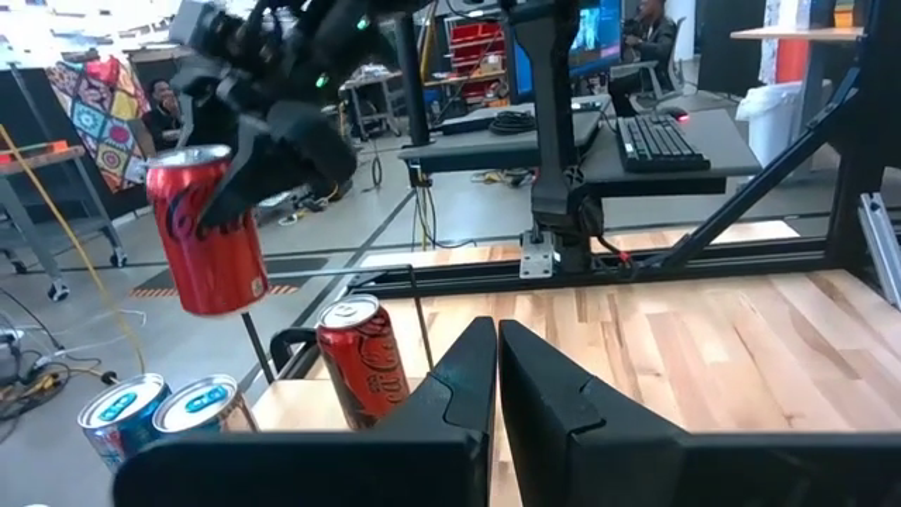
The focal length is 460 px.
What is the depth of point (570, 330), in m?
0.597
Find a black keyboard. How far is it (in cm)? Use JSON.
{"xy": [658, 149], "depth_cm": 95.5}
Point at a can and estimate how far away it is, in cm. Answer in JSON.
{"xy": [214, 254], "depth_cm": 32.5}
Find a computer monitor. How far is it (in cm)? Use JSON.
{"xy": [593, 49], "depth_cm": 119.3}
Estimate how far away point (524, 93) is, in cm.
96.3
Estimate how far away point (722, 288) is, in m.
0.623
